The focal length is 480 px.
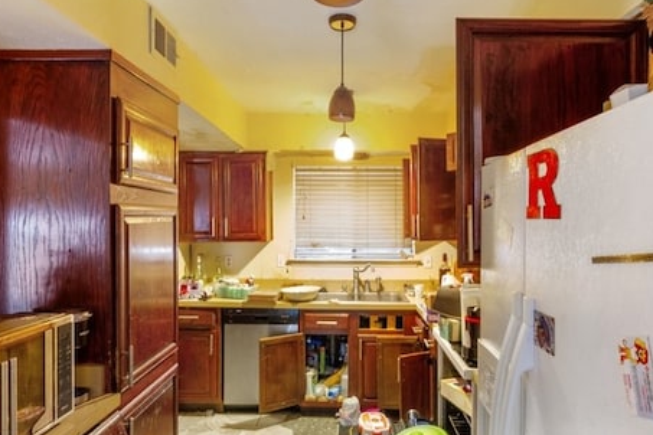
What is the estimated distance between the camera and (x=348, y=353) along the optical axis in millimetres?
3683

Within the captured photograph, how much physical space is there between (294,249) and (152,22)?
2.53 meters

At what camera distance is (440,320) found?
2493 mm

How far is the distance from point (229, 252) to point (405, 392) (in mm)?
2192

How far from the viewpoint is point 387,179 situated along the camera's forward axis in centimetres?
443

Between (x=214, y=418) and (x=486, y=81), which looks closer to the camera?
(x=486, y=81)

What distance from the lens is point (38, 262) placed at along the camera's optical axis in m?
1.76

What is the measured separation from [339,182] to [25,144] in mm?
2946

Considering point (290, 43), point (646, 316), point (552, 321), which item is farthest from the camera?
point (290, 43)

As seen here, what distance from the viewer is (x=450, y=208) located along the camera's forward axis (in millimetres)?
3414

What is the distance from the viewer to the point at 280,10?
2.37 meters

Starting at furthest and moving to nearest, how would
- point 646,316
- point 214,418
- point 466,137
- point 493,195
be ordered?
point 214,418
point 466,137
point 493,195
point 646,316

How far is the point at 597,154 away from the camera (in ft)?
2.51

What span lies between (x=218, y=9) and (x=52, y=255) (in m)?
1.36

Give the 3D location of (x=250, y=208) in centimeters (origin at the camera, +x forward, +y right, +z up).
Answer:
(405, -64, 7)

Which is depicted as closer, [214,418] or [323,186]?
[214,418]

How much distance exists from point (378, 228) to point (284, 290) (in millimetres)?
1063

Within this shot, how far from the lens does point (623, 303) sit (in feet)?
2.21

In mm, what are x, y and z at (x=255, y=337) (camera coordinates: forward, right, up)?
(3675, -546, -934)

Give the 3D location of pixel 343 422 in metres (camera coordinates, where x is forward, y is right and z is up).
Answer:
(2.57, 0.09, -1.13)

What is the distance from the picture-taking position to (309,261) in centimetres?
440

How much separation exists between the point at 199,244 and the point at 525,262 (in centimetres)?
379

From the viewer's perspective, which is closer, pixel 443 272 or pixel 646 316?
pixel 646 316
